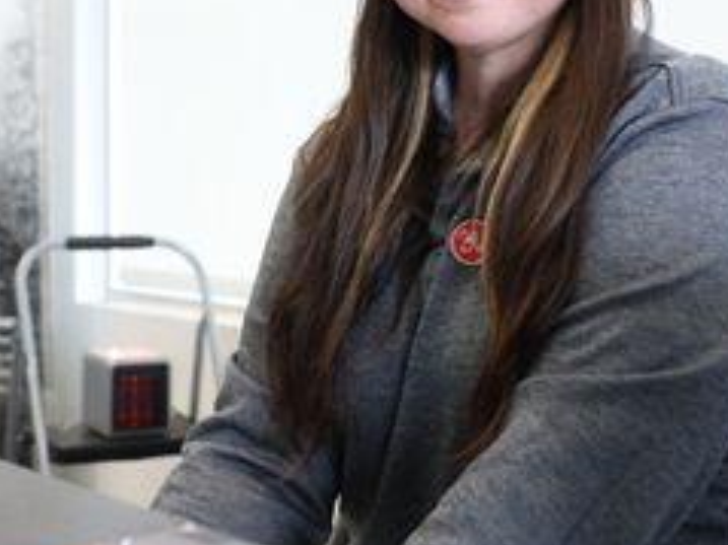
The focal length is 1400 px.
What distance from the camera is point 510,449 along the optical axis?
101 centimetres

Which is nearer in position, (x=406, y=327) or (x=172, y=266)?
(x=406, y=327)

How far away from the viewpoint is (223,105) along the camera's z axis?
11.4 ft

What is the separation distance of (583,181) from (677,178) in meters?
0.07

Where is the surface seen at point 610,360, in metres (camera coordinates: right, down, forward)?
(0.18, 0.06, 1.03)

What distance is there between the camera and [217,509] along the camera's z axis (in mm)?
1260

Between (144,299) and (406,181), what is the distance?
8.18 feet

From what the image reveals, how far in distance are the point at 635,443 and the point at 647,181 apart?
20cm

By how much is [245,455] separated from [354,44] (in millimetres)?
424

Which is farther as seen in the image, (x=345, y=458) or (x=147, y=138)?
(x=147, y=138)

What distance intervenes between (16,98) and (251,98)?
23.9 inches

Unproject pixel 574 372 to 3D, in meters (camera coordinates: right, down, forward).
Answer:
(0.15, 0.07, 1.03)

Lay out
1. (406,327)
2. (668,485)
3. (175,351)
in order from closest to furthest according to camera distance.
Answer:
(668,485) → (406,327) → (175,351)

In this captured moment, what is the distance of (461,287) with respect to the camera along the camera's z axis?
3.95 ft

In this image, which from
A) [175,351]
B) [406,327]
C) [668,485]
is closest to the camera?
[668,485]

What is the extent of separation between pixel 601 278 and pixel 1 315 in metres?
2.69

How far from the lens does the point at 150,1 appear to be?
12.0 ft

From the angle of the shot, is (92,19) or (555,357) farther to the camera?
(92,19)

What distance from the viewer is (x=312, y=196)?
134cm

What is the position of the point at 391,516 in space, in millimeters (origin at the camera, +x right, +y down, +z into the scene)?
(22, 209, 1239)

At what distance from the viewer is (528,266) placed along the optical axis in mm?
1111

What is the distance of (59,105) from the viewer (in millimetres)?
3694

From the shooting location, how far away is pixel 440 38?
1363 millimetres
